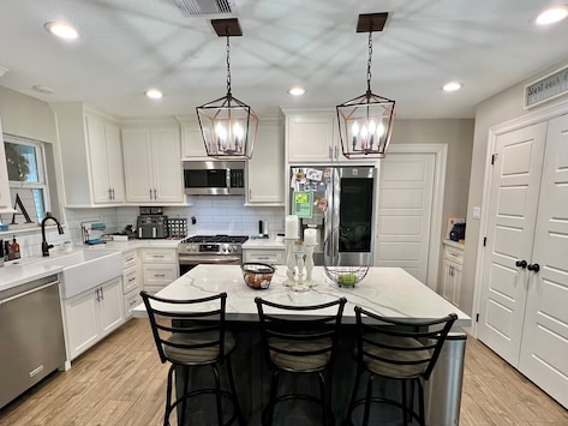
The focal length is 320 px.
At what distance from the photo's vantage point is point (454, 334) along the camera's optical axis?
1.84 meters

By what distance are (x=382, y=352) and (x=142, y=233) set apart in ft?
11.9

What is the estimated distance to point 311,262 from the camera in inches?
81.8

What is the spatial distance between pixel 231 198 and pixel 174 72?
2.01 meters

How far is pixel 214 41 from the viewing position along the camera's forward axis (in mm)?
2138

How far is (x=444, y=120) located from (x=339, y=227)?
1976 millimetres

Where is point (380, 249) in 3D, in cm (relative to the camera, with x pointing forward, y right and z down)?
(433, 129, 51)

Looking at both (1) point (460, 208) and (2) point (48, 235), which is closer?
(2) point (48, 235)

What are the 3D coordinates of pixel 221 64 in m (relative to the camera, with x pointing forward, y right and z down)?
(2.51, -0.47, -1.10)

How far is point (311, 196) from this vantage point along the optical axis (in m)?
3.70

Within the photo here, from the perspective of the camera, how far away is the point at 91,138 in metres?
3.65

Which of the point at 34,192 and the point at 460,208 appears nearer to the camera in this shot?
the point at 34,192

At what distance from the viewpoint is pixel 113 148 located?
160 inches

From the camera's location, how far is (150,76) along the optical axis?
2732mm

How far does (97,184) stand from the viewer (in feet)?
12.2

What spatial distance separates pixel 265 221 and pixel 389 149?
1.86 meters

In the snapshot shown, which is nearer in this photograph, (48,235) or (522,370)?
(522,370)

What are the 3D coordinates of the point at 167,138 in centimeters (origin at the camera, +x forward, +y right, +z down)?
(421, -150, -94)

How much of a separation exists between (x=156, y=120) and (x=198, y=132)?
0.61 m

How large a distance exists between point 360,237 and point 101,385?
2.91m

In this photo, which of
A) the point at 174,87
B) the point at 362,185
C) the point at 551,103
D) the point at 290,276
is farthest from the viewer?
the point at 362,185

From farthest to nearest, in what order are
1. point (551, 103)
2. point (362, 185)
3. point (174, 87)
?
point (362, 185) > point (174, 87) > point (551, 103)

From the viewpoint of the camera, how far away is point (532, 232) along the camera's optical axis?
8.56 ft
